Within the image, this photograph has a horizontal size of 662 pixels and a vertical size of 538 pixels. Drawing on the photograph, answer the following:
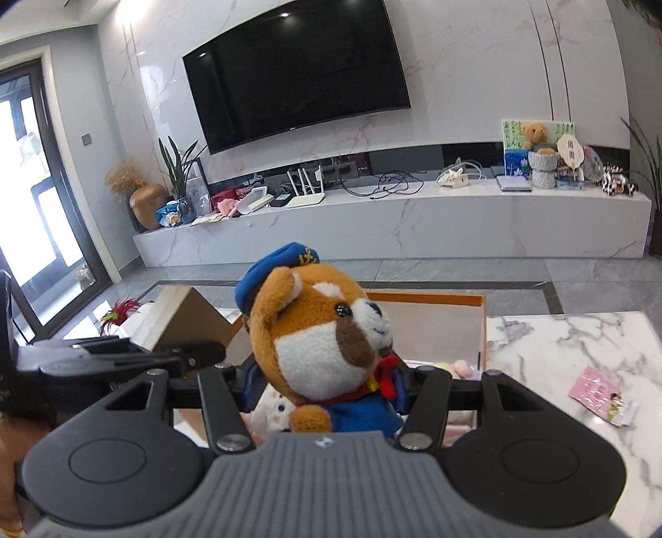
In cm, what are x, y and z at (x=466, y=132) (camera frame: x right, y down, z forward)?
(65.6, -69.0, 122.9)

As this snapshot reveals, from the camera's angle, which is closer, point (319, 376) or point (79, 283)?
point (319, 376)

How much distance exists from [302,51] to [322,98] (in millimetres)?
265

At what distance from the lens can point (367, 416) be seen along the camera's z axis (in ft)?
0.34

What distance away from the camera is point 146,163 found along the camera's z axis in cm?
208.3

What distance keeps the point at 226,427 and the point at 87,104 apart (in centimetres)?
303.1

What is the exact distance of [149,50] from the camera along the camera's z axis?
1.51m

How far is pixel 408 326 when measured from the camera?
368 millimetres

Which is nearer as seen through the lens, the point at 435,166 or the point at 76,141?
the point at 435,166

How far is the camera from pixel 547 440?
4.8 cm

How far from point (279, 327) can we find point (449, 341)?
0.30 meters

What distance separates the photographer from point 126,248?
2.32m

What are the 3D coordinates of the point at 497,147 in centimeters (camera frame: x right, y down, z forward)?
(82.5, -63.4, 123.4)

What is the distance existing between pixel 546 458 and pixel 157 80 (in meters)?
2.50

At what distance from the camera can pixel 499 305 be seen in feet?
3.30

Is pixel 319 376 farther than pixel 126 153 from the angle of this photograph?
No

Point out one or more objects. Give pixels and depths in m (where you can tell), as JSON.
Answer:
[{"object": "plush bear", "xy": [327, 343], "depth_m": 0.105}, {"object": "pink packet", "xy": [596, 386]}]

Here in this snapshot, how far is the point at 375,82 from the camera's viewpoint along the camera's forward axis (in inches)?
45.80
